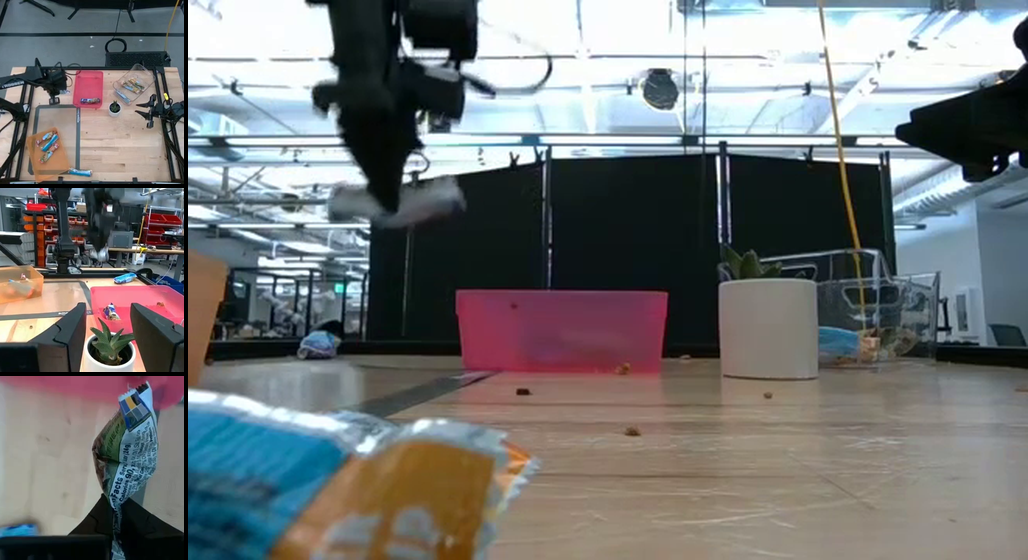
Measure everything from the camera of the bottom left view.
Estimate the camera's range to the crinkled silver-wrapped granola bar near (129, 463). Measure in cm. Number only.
8

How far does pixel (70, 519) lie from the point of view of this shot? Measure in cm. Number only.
27

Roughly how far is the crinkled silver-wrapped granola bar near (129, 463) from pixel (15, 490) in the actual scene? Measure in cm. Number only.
24

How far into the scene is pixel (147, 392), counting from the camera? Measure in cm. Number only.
8

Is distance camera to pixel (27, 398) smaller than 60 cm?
Yes

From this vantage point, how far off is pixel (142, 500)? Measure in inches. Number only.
10

